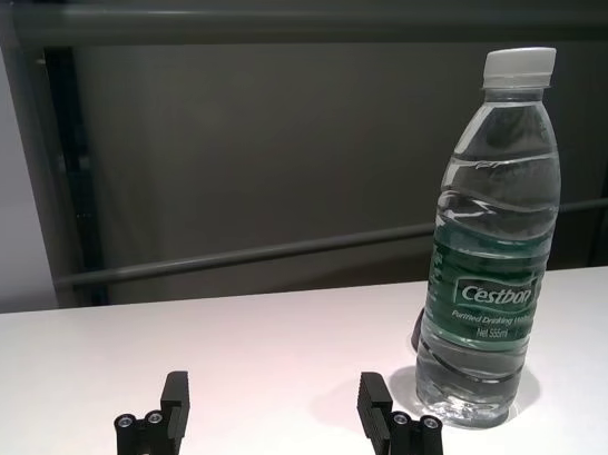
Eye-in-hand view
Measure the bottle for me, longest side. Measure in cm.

22.2

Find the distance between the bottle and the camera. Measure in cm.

23.8

